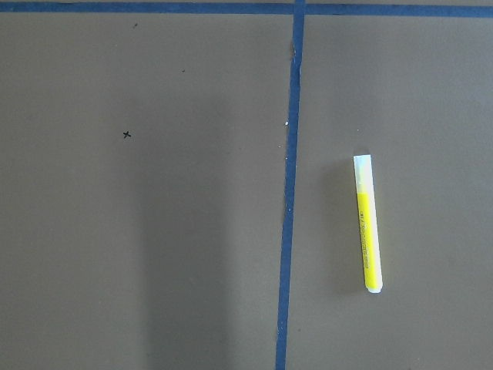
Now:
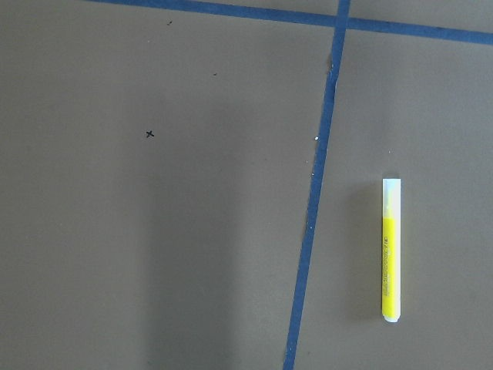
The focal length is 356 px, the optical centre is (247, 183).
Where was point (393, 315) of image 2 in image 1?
[375, 286]
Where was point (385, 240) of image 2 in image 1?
[361, 215]
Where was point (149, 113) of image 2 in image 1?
[124, 115]
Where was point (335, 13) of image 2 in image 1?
[292, 1]
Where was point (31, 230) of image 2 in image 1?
[23, 238]
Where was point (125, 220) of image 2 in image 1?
[111, 219]
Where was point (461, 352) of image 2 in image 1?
[444, 316]
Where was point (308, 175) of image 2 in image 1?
[282, 159]
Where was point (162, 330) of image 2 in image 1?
[158, 321]
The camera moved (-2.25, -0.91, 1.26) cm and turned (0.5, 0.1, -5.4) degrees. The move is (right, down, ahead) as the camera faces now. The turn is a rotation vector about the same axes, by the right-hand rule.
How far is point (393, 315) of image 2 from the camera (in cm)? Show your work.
In image 1: (375, 286)
Lens distortion: small
With the camera's turn undone = (375, 286) rotated by (-0.5, -0.1, 5.4) degrees = (364, 301)
Disparity in x = 364 - 393 = -29 px
Pixels from centre = 364 - 247 = 117 px
Depth = (focal length * move right - pixels from centre * move ahead) / disparity = (356 * (-2.25) - 117 * 1.26) / (-29) = (-801 - 147.42) / (-29) = -948.42 / (-29) = 32.7 cm
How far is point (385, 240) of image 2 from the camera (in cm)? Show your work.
In image 1: (361, 215)
Lens distortion: small
With the camera's turn undone = (361, 215) rotated by (-0.5, -0.1, 5.4) degrees = (357, 229)
Disparity in x = 357 - 385 = -28 px
Pixels from centre = 357 - 247 = 110 px
Depth = (focal length * move right - pixels from centre * move ahead) / disparity = (356 * (-2.25) - 110 * 1.26) / (-28) = (-801 - 138.6) / (-28) = -939.6 / (-28) = 33.6 cm
